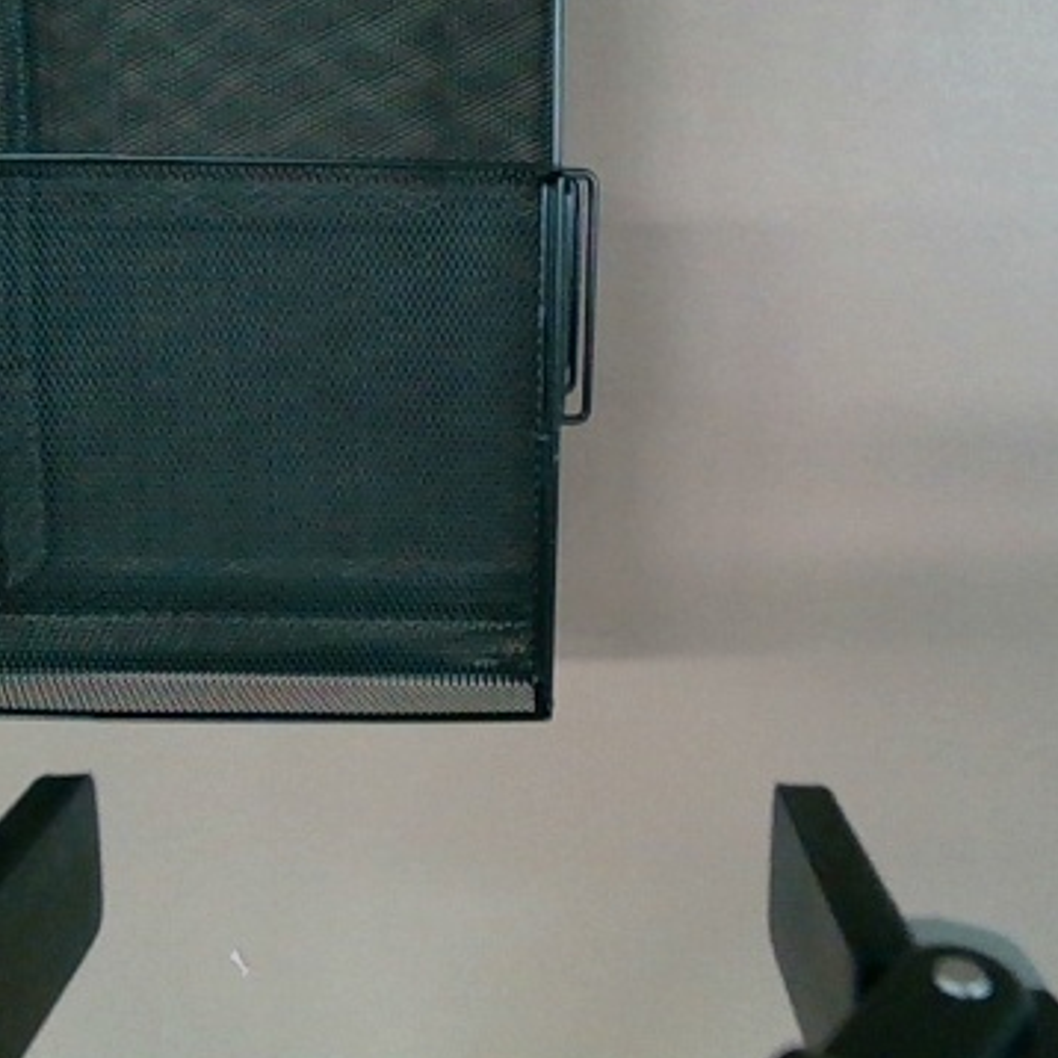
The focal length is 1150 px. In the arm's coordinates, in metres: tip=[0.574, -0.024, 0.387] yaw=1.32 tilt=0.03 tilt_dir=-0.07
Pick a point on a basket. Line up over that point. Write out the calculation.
Basket: pixel (214, 229)
Going straight down, the gripper lands at: (486, 403)
Error right in the picture ≈ -0.125 m
Error up in the picture ≈ 0.085 m
Picture right, in the arm's axes = (cos(yaw), sin(yaw)) = (cos(1.32), sin(1.32)) = (0.248, 0.969)
Picture up, in the arm's axes = (-sin(yaw), cos(yaw)) = (-0.969, 0.248)
Move = error right × picture right + error up × picture up = -0.125 × (0.248, 0.969) + 0.085 × (-0.969, 0.248) = (-0.113, -0.100) m
Goal = tip + move = (0.574, -0.024) + (-0.113, -0.100) = (0.461, -0.124) m
Distance to move = √((-0.113)² + (-0.100)²) = 0.151 m
Already lined up (within 0.02 m)? 0.151 ≥ 0.02, so no
